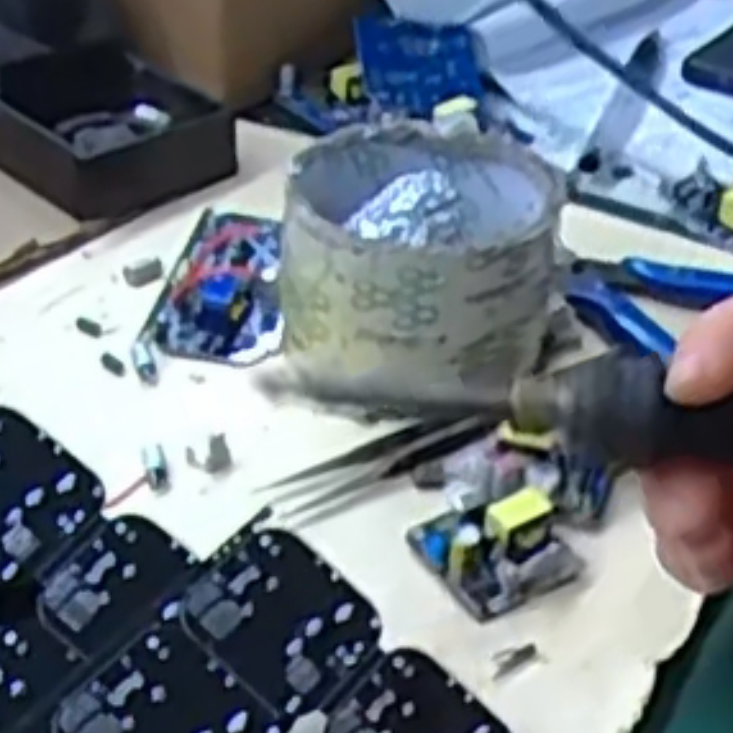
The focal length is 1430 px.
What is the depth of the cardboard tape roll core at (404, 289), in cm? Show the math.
Edge pixels: (279, 257), (555, 257)
True size ≈ 8.3 cm
Apparent size = 555 - 279 = 276 px
Distance from the camera = focal length · true size / apparent size = 1430 · 8.3 / 276 = 43.0 cm
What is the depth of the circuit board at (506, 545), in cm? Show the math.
Edge pixels: (422, 564), (553, 502)
True size ≈ 3.7 cm
Apparent size = √((553 - 422)² + (564 - 502)²) = 145 px
Distance from the camera = focal length · true size / apparent size = 1430 · 3.7 / 145 = 36.5 cm
